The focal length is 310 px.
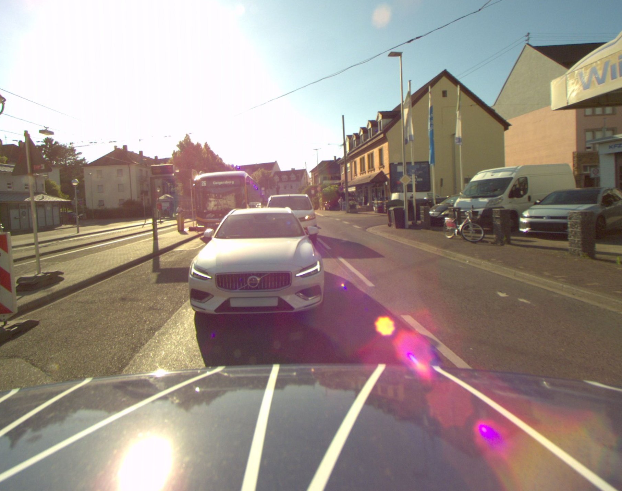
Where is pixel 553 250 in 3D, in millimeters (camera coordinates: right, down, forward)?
(6319, 66, 9135)

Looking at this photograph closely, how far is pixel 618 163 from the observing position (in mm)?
18407

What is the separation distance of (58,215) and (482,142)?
4291cm

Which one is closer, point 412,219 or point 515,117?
point 412,219

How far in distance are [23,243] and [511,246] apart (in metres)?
22.2

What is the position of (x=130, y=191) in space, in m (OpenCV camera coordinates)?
(-34.90, -10.26, 55.73)

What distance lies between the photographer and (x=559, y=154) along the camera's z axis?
110 feet

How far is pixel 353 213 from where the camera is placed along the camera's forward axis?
106 ft

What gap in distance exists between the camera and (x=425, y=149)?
3006cm

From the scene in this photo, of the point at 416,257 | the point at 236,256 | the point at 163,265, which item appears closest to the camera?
the point at 236,256

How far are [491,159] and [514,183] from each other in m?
22.2

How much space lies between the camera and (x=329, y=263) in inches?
332

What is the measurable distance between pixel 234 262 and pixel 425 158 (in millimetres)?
29793

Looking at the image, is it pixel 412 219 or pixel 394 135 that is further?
pixel 394 135

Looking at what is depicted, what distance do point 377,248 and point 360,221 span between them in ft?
39.3

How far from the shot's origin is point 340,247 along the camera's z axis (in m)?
11.3

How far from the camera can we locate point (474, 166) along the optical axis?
3092 centimetres

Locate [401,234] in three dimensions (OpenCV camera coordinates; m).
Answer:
(3.84, -0.57, 14.20)

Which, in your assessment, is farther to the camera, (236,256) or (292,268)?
(236,256)

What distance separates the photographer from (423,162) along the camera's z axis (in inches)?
1185

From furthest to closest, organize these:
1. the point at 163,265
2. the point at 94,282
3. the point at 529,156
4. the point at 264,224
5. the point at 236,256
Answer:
the point at 529,156, the point at 163,265, the point at 94,282, the point at 264,224, the point at 236,256

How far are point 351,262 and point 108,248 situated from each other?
10.7 meters

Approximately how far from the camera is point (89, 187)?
181 feet
